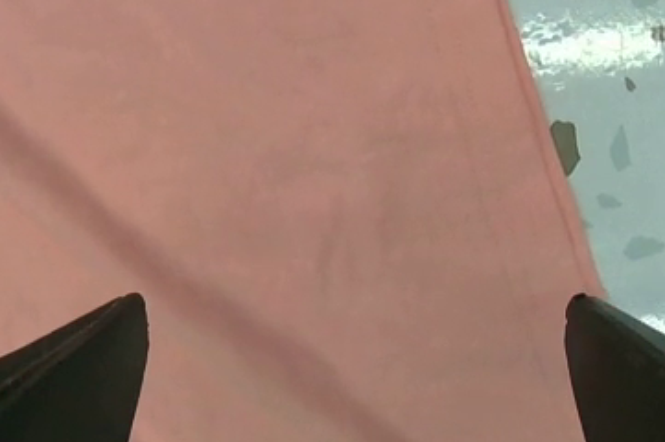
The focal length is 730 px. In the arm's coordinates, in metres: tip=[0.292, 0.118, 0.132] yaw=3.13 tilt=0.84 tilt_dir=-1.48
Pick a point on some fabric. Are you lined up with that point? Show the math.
Fabric: at (164, 37)
Going straight down, the gripper lands at: (393, 263)
Gap right in the image: about -0.085 m
Gap up in the image: about 0.083 m
Image right, in the arm's axes = (cos(yaw), sin(yaw)) = (cos(3.13), sin(3.13)) = (-1.000, 0.012)
Image up, in the arm's axes = (-sin(yaw), cos(yaw)) = (-0.012, -1.000)
Move = gap right * image right + gap up * image up = -0.085 * (-1.000, 0.012) + 0.083 * (-0.012, -1.000) = (0.084, -0.084) m
Goal = tip + move = (0.292, 0.118) + (0.084, -0.084) = (0.376, 0.034) m
Length of the move = sqrt(0.084^2 + (-0.084)^2) = 0.119 m
Lined up (within 0.02 m)? 0.119 >= 0.02, so no
